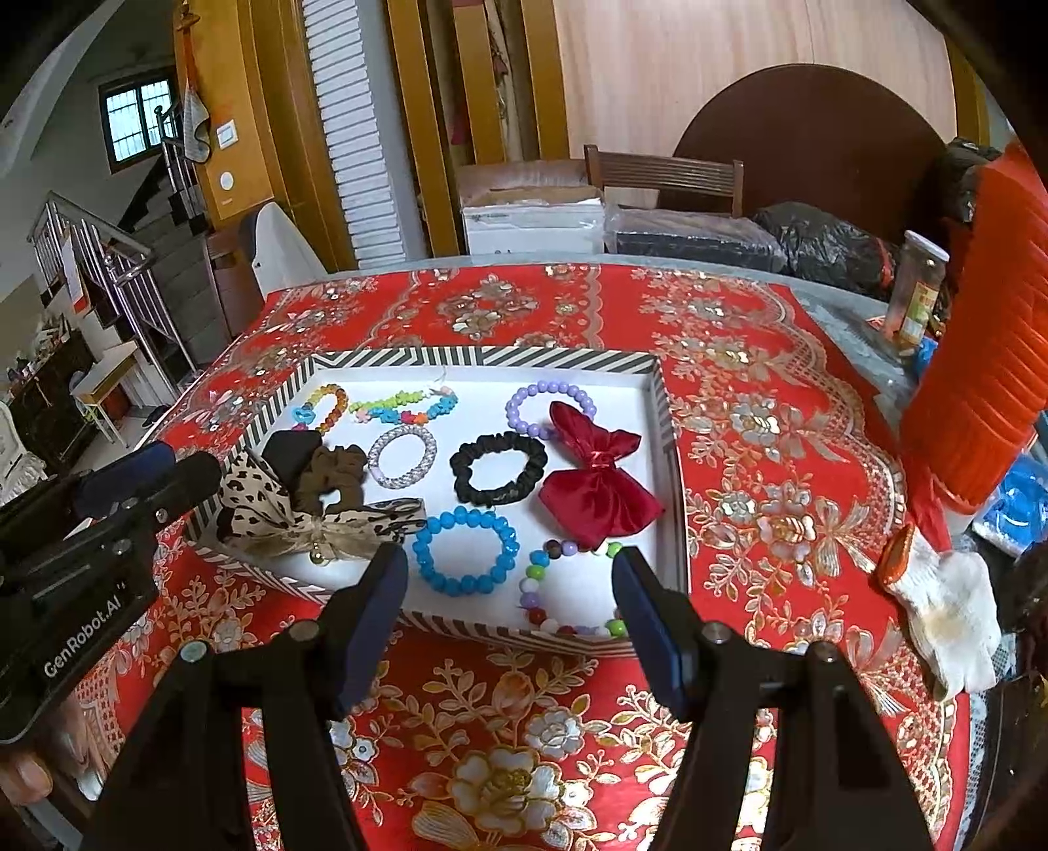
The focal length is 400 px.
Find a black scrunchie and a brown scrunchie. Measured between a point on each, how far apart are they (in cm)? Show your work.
Black scrunchie: at (511, 491), depth ≈ 25.8 cm
Brown scrunchie: at (336, 468), depth ≈ 27.4 cm
Offset in the image plane ≈ 12.7 cm
Depth offset = 27.4 - 25.8 = 1.6 cm
Distance = sqrt(offset in the image plane^2 + depth offset^2) = sqrt(12.7^2 + 1.6^2) = 12.8 cm
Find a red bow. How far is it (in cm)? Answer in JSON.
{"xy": [598, 503], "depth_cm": 22.0}
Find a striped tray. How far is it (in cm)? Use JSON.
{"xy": [631, 376], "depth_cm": 32.0}
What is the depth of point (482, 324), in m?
0.441
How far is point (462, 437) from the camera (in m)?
0.308
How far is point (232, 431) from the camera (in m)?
0.361
